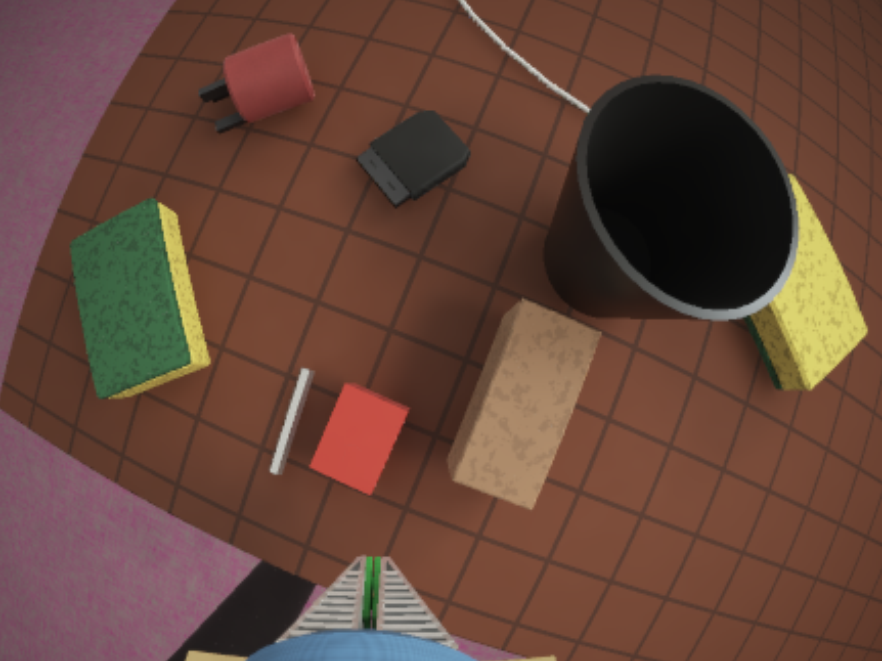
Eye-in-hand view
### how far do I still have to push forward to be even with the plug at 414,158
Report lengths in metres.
0.120 metres

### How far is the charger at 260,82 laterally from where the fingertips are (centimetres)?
left by 5.5 centimetres

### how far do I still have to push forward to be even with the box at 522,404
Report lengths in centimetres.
3.4 centimetres

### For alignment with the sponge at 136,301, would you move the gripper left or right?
left

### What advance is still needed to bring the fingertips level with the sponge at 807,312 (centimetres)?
6.3 centimetres

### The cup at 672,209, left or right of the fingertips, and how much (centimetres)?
right by 12.8 centimetres

